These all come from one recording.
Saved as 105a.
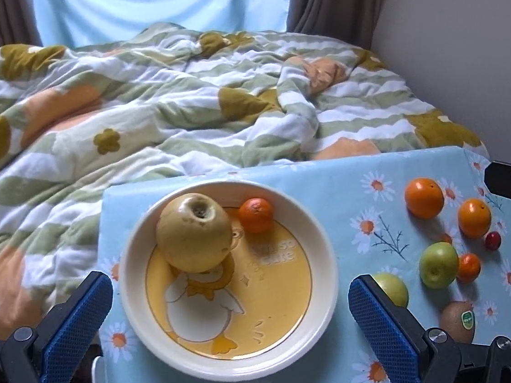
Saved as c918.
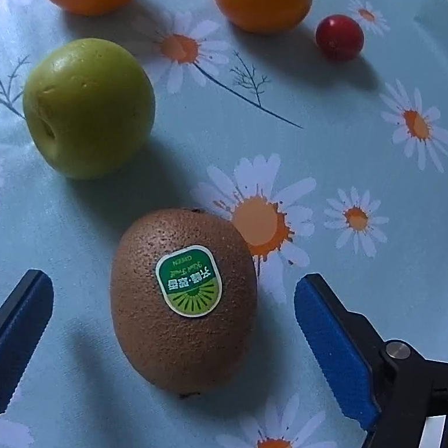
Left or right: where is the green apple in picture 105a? right
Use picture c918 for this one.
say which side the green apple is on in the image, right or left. left
